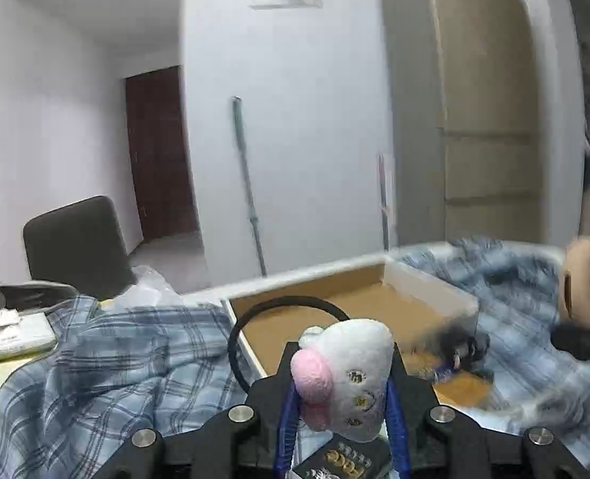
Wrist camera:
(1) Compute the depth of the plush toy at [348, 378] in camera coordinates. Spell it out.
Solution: Nine centimetres.
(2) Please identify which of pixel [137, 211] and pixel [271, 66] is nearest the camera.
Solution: Pixel [271, 66].
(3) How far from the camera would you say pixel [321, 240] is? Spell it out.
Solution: One hundred fifty-nine centimetres.
